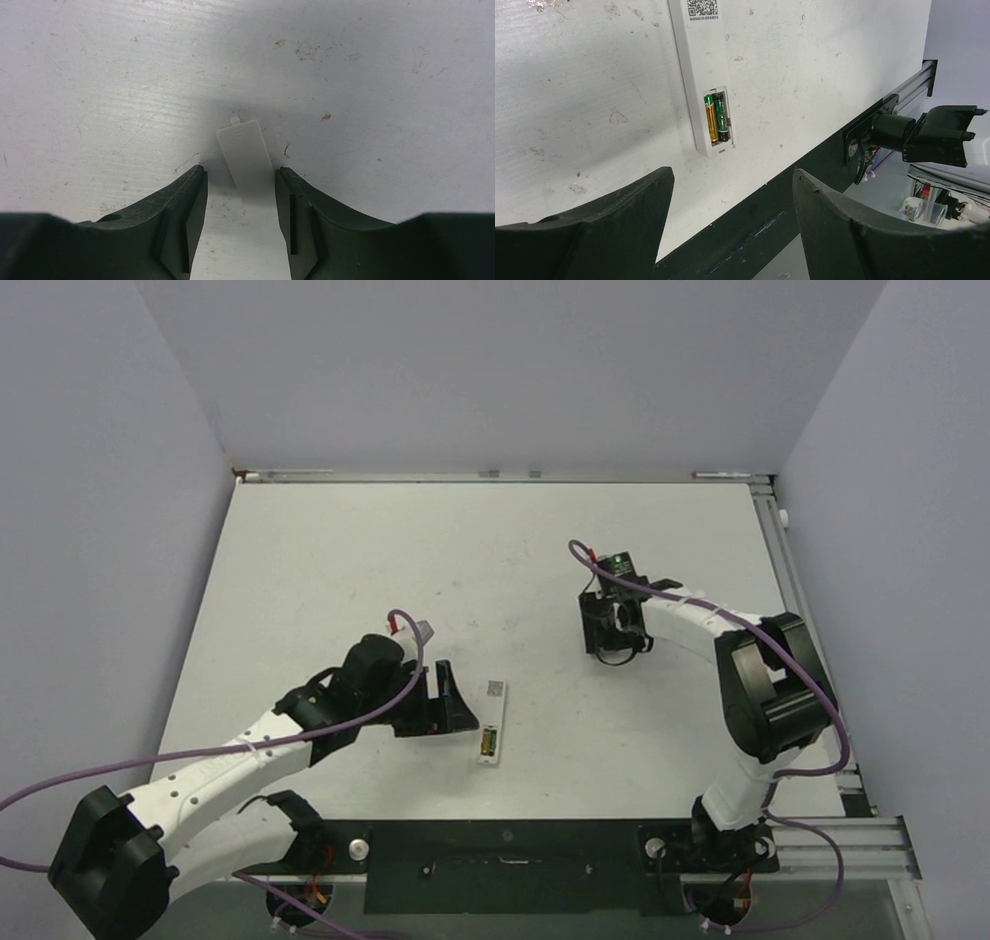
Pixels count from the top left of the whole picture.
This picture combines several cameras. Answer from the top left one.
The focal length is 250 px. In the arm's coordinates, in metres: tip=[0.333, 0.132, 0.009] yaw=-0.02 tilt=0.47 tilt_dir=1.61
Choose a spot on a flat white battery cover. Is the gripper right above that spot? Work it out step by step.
Flat white battery cover: at (246, 156)
Going straight down, the gripper lands at: (240, 170)
Error right in the image ≈ 0.003 m
Error up in the image ≈ 0.009 m
Image right, in the arm's axes = (cos(yaw), sin(yaw)) = (cos(-0.02), sin(-0.02)) = (1.000, -0.020)
Image up, in the arm's axes = (-sin(yaw), cos(yaw)) = (0.020, 1.000)
Move = error right * image right + error up * image up = 0.003 * (1.000, -0.020) + 0.009 * (0.020, 1.000) = (0.003, 0.009) m
New position = tip + move = (0.333, 0.132) + (0.003, 0.009) = (0.336, 0.141) m
Distance to move = sqrt(0.003^2 + 0.009^2) = 0.009 m
Lined up (within 0.02 m)? 0.009 < 0.02, so yes
